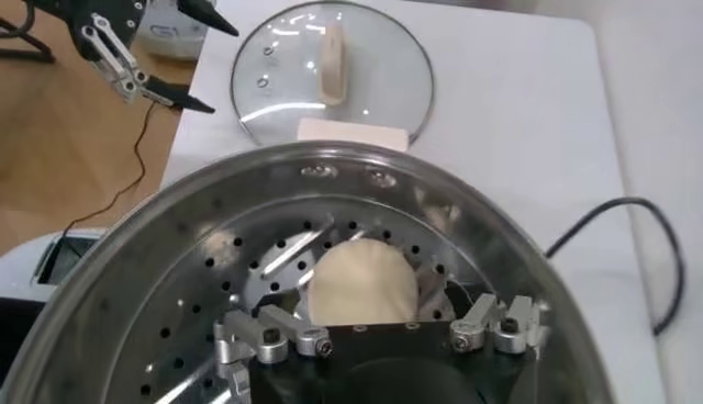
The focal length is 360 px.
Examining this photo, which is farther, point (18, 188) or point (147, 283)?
point (18, 188)

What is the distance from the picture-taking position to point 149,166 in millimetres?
1271

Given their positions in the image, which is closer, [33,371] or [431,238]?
[33,371]

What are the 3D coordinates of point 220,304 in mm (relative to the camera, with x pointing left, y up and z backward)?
(102, -72, -273)

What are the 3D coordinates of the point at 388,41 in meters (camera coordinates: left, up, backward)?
(-0.047, 0.236, -0.508)

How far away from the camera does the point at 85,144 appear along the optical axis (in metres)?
1.292

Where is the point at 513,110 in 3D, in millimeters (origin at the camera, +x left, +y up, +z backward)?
(-213, 132, -483)

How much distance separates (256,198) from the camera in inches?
10.58

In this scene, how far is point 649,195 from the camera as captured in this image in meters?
0.422

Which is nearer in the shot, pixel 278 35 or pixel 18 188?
pixel 278 35

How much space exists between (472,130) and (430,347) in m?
0.379

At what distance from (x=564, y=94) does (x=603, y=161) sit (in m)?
0.108

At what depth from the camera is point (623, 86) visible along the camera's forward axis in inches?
19.08

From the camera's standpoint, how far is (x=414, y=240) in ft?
0.899

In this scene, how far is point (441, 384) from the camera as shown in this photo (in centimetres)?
12.4

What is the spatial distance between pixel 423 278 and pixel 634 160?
0.369m

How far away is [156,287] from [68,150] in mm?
1372

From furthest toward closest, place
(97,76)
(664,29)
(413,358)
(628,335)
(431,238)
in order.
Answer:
(97,76) > (664,29) > (628,335) > (431,238) > (413,358)

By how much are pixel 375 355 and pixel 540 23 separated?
23.19 inches

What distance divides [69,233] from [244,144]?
0.772 metres

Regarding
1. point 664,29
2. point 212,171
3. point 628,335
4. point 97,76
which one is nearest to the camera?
point 212,171

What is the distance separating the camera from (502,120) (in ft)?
1.565

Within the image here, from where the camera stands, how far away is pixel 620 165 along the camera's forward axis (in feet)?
1.512
